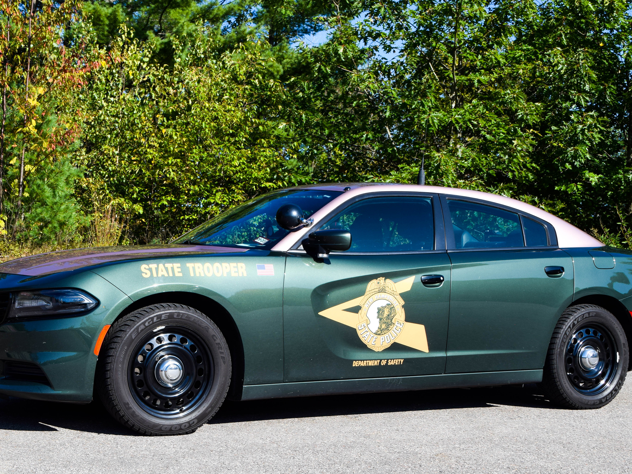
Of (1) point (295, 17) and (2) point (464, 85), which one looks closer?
(2) point (464, 85)

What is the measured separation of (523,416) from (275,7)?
46.4 ft

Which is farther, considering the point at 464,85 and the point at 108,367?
the point at 464,85

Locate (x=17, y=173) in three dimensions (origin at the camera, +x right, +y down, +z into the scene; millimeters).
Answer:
(-5071, -1076, 13173)

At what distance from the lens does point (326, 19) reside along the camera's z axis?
14.0 metres

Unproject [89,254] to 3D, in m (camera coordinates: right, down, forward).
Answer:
(-1.43, 0.11, 4.90)

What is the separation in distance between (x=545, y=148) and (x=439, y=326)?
10.4 meters

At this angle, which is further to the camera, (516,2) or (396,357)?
(516,2)

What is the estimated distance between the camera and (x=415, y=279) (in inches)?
203

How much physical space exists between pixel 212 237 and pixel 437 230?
5.21 ft

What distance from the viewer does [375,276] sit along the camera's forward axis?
16.5ft

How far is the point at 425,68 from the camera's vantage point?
1358cm

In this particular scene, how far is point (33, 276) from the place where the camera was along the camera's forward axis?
4.39 metres

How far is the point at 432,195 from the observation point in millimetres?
5578

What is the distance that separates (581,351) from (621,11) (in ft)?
36.3

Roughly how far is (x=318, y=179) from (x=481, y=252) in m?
9.00

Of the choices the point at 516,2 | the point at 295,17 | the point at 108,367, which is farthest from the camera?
the point at 295,17

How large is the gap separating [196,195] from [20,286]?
34.9 ft

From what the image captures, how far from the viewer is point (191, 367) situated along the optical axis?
4.58m

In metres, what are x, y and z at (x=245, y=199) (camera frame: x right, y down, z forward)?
(-1.35, -0.73, 14.94)

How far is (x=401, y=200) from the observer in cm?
547

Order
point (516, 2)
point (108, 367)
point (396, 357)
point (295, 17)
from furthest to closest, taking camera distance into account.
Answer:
point (295, 17) > point (516, 2) > point (396, 357) > point (108, 367)

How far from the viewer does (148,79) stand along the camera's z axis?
22129 mm
